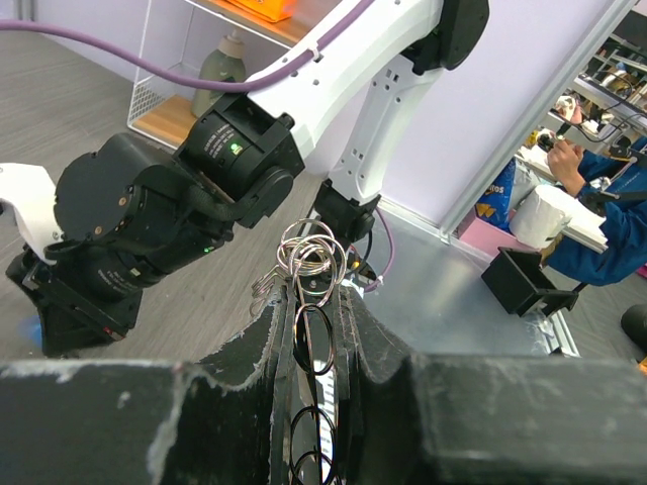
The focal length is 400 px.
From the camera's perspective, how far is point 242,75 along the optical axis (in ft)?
2.54

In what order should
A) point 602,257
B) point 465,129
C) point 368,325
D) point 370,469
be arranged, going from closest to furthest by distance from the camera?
point 370,469 < point 368,325 < point 465,129 < point 602,257

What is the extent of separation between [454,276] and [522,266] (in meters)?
0.15

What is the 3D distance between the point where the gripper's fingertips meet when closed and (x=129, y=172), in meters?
0.14

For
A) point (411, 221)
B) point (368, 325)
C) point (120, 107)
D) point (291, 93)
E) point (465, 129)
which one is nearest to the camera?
point (368, 325)

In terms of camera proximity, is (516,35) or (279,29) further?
(516,35)

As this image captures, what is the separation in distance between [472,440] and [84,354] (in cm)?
43.7

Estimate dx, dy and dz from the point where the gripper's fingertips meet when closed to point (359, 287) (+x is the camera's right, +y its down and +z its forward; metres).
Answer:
(0.060, 0.051, 0.490)

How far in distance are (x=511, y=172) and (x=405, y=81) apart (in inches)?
20.34

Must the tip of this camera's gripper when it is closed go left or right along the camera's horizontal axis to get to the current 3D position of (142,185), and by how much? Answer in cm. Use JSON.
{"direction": "left", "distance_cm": 10.2}

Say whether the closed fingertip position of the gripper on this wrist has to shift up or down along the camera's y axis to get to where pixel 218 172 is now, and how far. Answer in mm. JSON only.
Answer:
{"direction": "up", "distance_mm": 72}

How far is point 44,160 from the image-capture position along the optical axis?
55.5cm

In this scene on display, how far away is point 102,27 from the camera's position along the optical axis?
2.691 ft

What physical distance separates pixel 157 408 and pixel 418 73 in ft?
1.41

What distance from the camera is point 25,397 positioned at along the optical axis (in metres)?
0.03

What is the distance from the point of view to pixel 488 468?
30 millimetres

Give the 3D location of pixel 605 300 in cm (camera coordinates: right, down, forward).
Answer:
(221.6, 44.2, 309.8)

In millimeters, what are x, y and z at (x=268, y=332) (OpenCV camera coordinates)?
(-13, 20, 92)

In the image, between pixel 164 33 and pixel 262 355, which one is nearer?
pixel 262 355

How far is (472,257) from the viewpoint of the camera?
2.938 ft

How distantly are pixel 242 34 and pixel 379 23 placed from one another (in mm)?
535

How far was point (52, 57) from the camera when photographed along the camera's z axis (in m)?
0.77

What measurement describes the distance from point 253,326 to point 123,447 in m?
0.07

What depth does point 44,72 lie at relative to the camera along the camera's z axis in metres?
0.72

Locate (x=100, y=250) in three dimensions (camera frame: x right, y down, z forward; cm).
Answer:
(-16.7, 0.4, 29.5)

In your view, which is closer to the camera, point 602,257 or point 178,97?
point 178,97

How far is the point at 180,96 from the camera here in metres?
0.84
